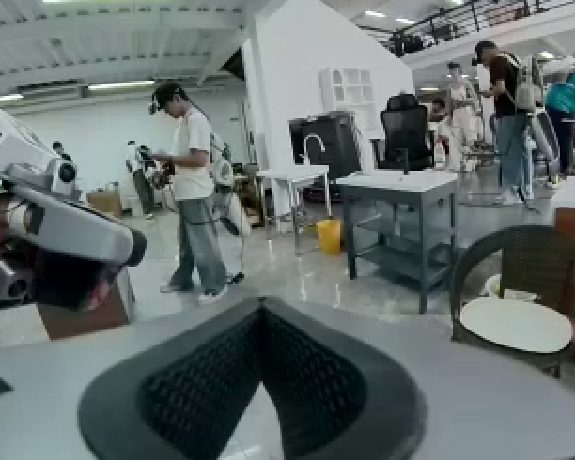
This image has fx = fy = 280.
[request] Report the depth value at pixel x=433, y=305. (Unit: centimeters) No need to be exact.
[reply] 175 cm.
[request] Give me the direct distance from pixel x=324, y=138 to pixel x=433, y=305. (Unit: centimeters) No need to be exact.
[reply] 213 cm.
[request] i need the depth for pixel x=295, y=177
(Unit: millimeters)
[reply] 2684 mm.
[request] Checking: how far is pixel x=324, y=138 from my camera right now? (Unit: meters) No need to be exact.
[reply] 3.13 m.
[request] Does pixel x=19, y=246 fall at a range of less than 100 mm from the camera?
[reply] No.
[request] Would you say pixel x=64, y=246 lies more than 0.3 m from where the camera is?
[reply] No.
